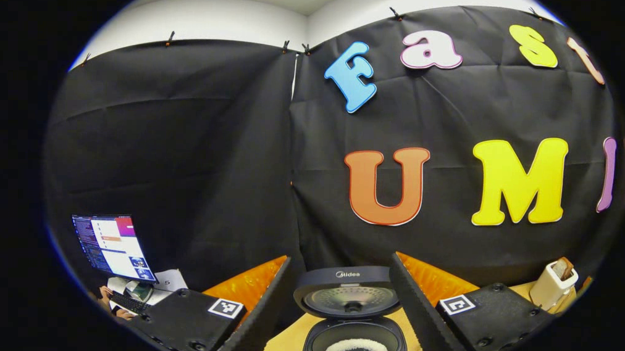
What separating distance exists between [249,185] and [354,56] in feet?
2.571

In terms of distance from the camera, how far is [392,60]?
1.847 feet

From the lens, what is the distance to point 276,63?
2.905 feet

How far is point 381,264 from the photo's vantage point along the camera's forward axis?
619mm

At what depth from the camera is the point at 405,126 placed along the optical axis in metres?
0.580

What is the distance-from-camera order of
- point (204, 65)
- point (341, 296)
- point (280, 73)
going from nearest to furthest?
1. point (341, 296)
2. point (204, 65)
3. point (280, 73)

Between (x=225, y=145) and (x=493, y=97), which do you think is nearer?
(x=493, y=97)

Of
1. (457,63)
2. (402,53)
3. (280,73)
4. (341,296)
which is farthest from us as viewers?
(280,73)

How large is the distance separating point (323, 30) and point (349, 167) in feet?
2.968

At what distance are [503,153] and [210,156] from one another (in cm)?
103.3

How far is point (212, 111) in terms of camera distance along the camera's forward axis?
0.729m

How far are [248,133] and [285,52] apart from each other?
584mm

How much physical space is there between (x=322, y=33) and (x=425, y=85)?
0.739 metres

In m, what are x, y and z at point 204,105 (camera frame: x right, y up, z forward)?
(-0.475, 0.332, 0.701)

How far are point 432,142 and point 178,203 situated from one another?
0.995 m

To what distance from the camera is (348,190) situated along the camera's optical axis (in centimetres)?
73.9

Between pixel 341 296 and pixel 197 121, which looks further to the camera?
pixel 197 121

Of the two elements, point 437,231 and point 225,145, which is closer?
point 437,231

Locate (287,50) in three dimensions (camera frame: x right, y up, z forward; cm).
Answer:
(-17.6, 80.5, 89.8)

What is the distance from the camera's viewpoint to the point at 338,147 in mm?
789

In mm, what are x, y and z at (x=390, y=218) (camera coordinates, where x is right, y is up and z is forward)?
(259, -166, 611)

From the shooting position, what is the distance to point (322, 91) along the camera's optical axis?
0.852 metres

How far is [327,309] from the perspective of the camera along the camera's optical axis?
0.331m
